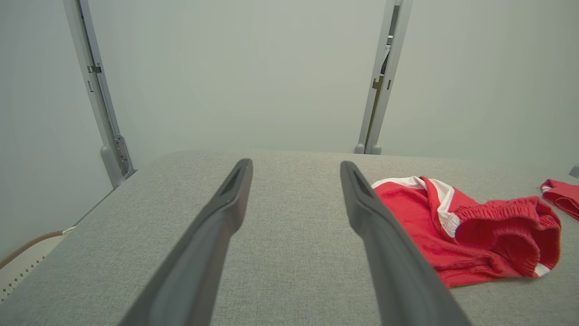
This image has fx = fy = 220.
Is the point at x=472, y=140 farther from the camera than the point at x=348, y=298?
yes

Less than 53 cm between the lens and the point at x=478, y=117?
no

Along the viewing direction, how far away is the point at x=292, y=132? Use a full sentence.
From where the picture was taken, the point at x=292, y=132 is about 89.7 cm away.

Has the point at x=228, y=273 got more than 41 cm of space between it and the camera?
no

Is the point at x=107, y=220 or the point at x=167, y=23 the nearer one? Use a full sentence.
Comparing how far the point at x=107, y=220 and the point at x=167, y=23 are from the camera, the nearer is the point at x=107, y=220.

